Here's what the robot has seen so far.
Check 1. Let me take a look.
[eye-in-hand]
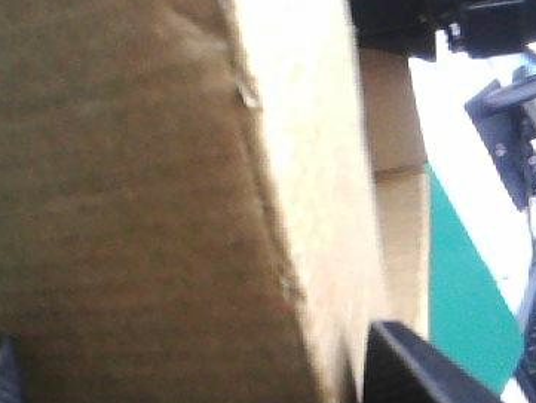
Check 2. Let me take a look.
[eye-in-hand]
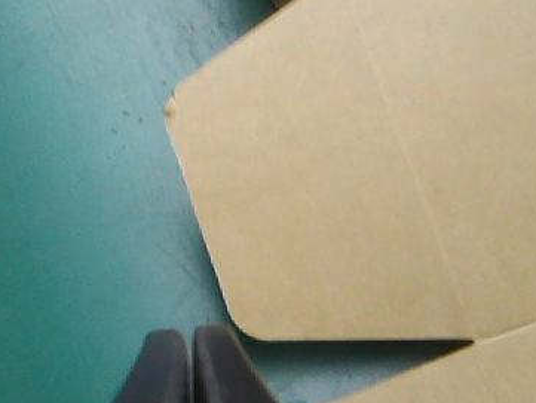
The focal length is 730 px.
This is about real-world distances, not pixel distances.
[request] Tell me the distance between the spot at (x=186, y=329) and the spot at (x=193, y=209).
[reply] That's roughly 2.6 in.
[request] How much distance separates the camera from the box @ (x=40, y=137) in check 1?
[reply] I'd say 3.8 in.
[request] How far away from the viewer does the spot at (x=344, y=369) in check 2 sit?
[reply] About 14.3 in.
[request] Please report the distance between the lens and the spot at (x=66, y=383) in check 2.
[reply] About 13.9 in.
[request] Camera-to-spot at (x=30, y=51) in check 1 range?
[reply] I'd estimate 3.6 in.
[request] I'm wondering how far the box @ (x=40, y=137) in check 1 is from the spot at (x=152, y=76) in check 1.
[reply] Best guess: 0.7 in.
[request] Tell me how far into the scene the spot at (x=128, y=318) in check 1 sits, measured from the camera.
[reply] It's roughly 4.2 in from the lens.
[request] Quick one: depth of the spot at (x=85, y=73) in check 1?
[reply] The spot at (x=85, y=73) in check 1 sits about 3.6 in away.
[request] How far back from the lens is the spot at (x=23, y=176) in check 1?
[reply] I'd estimate 3.9 in.
